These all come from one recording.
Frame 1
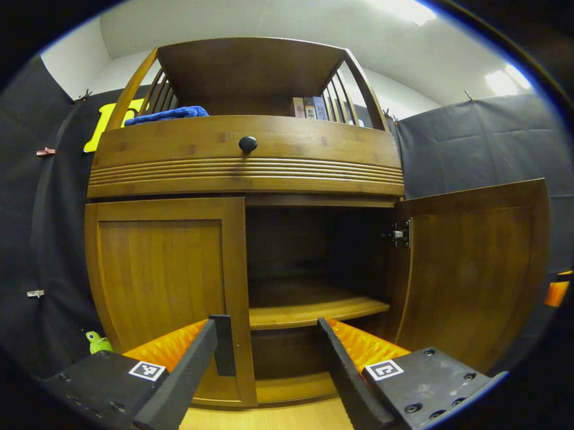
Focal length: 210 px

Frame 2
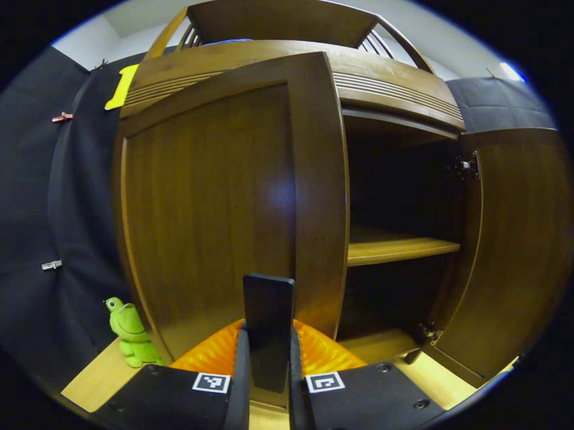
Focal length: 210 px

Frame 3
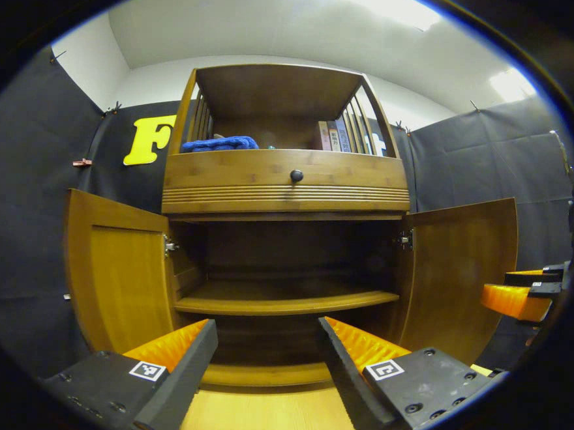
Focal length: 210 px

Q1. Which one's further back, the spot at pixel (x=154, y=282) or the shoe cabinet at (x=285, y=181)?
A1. Depth comparison of the spot at pixel (x=154, y=282) and the shoe cabinet at (x=285, y=181): the farther is the shoe cabinet at (x=285, y=181).

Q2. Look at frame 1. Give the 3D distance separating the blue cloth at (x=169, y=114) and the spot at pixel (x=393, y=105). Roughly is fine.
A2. The estimated distance from the spot at pixel (x=393, y=105) to the blue cloth at (x=169, y=114) is 148cm.

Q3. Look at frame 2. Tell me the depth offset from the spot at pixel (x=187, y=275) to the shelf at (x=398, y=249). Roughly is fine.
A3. The front-to-back separation from the spot at pixel (x=187, y=275) back to the shelf at (x=398, y=249) is 10cm.

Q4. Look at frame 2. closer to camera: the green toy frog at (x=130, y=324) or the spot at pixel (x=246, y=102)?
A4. Of the green toy frog at (x=130, y=324) and the spot at pixel (x=246, y=102), the camera is closer to the spot at pixel (x=246, y=102).

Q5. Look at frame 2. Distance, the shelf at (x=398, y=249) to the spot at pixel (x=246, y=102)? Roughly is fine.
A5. Straight-line distance, the shelf at (x=398, y=249) to the spot at pixel (x=246, y=102): 29cm.

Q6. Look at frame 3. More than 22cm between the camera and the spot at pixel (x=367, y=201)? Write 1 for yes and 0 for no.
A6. 1

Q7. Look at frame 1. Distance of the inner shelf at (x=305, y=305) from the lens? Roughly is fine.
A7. In camera coordinates, the inner shelf at (x=305, y=305) has a depth of 36cm.

